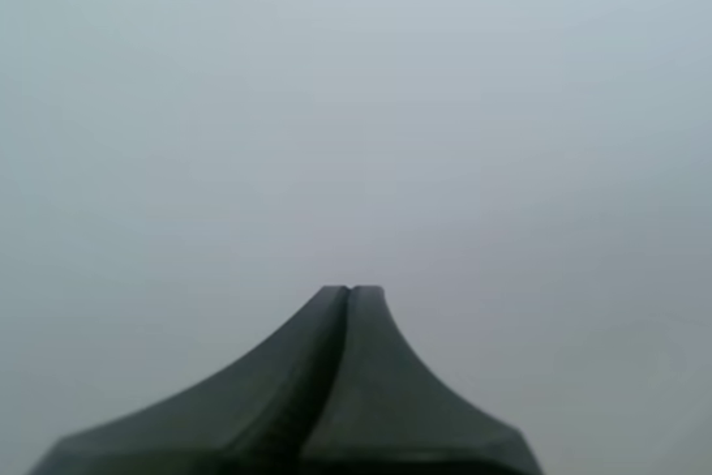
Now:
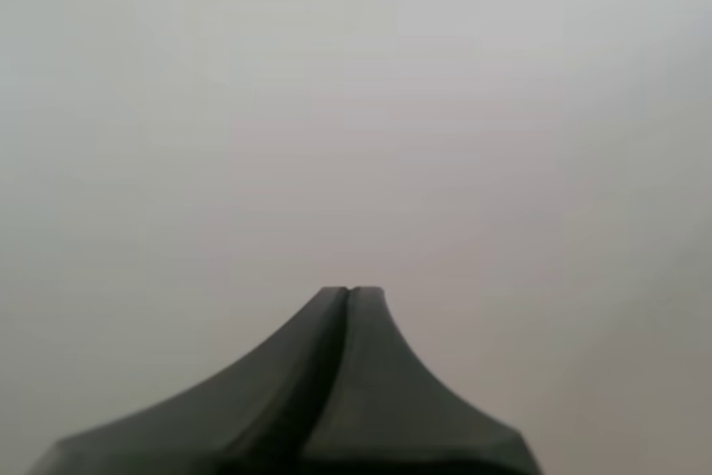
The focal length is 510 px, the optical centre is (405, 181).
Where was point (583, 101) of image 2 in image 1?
[590, 233]
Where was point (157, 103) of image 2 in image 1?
[8, 280]
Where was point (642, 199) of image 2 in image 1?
[657, 344]
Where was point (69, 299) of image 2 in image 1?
out of view
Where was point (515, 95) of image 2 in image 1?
[506, 233]
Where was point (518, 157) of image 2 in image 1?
[511, 310]
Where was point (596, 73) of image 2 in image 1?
[606, 197]
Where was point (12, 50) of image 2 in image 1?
out of view
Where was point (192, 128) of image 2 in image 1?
[68, 310]
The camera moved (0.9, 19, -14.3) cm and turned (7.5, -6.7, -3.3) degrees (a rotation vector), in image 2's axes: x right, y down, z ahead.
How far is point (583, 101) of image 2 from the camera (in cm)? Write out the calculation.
Same point in image 1: (590, 233)
Lens distortion: small
Without the rotation = (590, 233) rotated by (-7.5, 6.7, 3.3) degrees = (661, 320)
Disparity in y = 320 - 101 = 219 px
Pixels from centre = 320 - 181 = 139 px
Depth = (focal length * move down - pixels from centre * move ahead) / disparity = (510 * 19 - 139 * (-14.3)) / 219 = (9690 - (-1987.7)) / 219 = 11677.7 / 219 = 53.3 cm
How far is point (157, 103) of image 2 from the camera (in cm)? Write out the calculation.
Same point in image 1: (8, 280)
Lens distortion: small
Without the rotation = (8, 280) rotated by (-7.5, 6.7, 3.3) degrees = (80, 320)
Disparity in y = 320 - 103 = 217 px
Pixels from centre = 320 - 181 = 139 px
Depth = (focal length * move down - pixels from centre * move ahead) / disparity = (510 * 19 - 139 * (-14.3)) / 217 = (9690 - (-1987.7)) / 217 = 11677.7 / 217 = 53.8 cm
